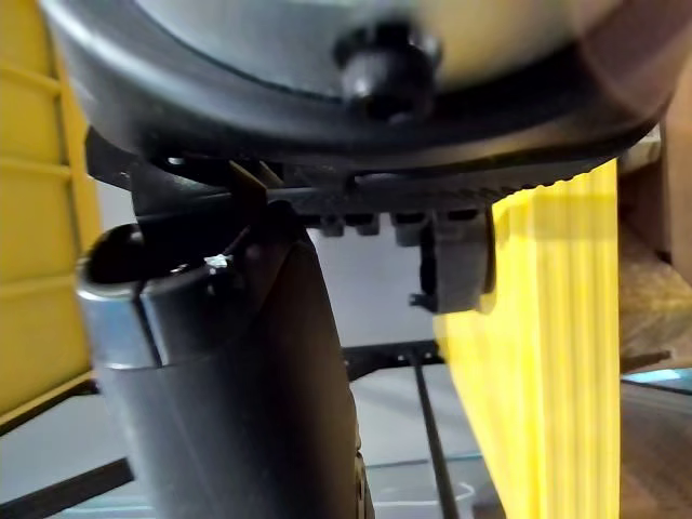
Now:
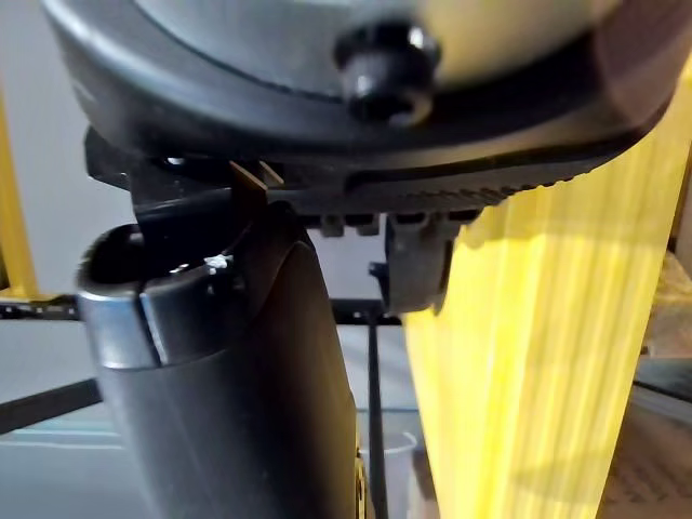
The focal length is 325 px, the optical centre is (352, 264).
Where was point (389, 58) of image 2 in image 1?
on the gripper
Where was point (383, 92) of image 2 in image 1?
on the gripper
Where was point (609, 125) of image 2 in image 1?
on the gripper
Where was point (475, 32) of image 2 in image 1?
on the gripper
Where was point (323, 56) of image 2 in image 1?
on the gripper
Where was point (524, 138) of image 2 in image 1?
on the gripper
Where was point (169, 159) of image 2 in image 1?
on the gripper
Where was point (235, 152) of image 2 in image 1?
on the gripper
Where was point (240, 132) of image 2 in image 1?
on the gripper
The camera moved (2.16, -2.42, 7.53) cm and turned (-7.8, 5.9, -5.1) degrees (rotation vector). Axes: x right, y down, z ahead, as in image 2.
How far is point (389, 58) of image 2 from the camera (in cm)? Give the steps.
Match in image 1: it moves with the camera, so can't triangulate
Depth ≈ 5.0 cm
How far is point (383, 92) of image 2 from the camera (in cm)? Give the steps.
Match in image 1: it moves with the camera, so can't triangulate
Depth ≈ 5.2 cm
